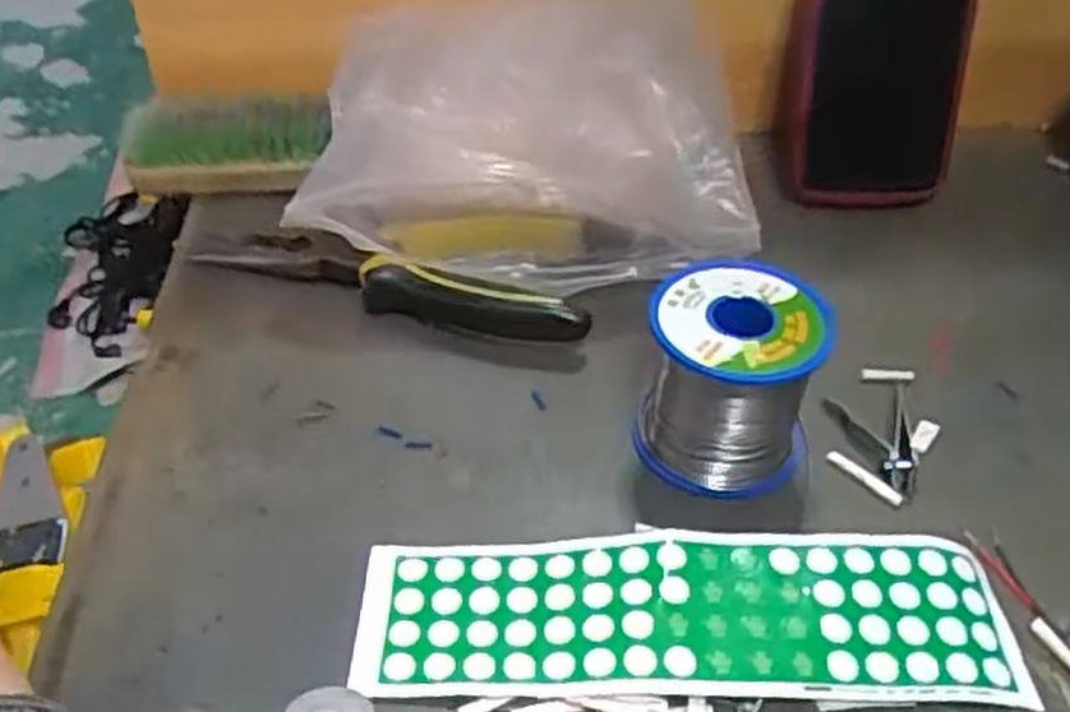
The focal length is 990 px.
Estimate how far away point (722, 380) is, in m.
0.346
